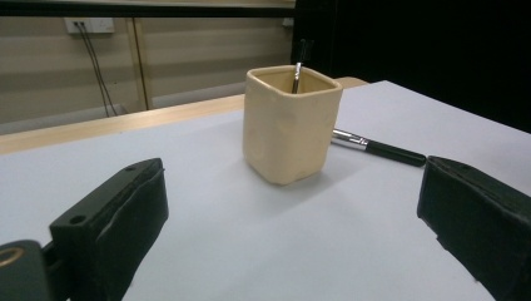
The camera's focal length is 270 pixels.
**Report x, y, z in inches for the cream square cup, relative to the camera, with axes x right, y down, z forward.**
0.9, -1.0, 9.9

